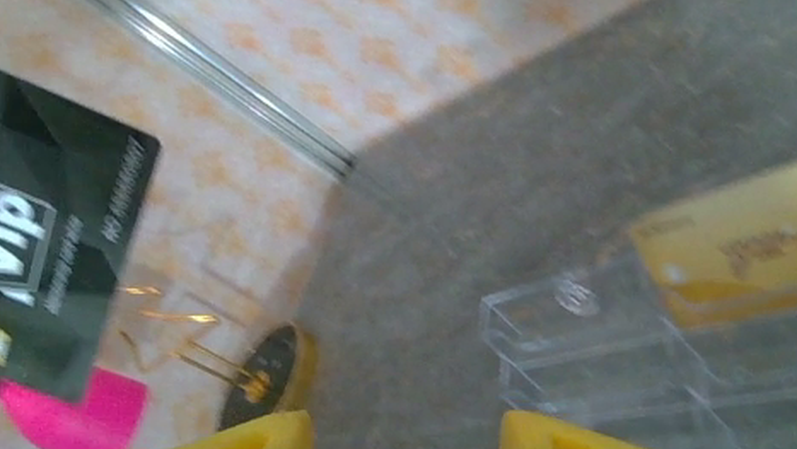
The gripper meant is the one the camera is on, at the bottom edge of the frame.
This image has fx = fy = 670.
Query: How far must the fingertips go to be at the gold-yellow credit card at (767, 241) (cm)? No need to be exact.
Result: 23 centimetres
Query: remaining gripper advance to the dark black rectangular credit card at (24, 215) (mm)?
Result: 69 millimetres
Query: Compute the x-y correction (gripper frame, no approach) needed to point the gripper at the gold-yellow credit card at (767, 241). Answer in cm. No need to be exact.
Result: 15 centimetres right, then 6 centimetres down
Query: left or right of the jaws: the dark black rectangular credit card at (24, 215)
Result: Left
